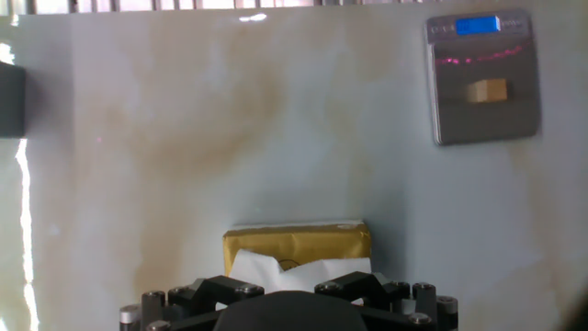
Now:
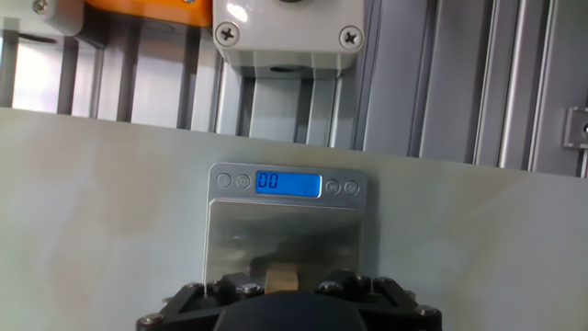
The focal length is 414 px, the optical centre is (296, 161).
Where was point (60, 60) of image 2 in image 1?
out of view
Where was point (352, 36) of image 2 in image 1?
out of view
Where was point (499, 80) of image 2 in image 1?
out of view
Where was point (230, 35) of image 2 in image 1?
out of view
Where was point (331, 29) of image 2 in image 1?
out of view
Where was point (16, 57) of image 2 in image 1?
out of view
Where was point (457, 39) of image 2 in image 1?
out of view
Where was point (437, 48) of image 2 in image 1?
out of view
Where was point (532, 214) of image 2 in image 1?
out of view
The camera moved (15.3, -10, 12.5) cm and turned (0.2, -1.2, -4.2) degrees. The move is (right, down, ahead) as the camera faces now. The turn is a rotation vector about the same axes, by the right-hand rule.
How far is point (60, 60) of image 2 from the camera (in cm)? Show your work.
Same point in image 1: out of view, so can't triangulate
Estimated depth ≈ 27.4 cm
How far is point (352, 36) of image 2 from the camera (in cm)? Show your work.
Same point in image 1: out of view, so can't triangulate
Estimated depth ≈ 19.8 cm
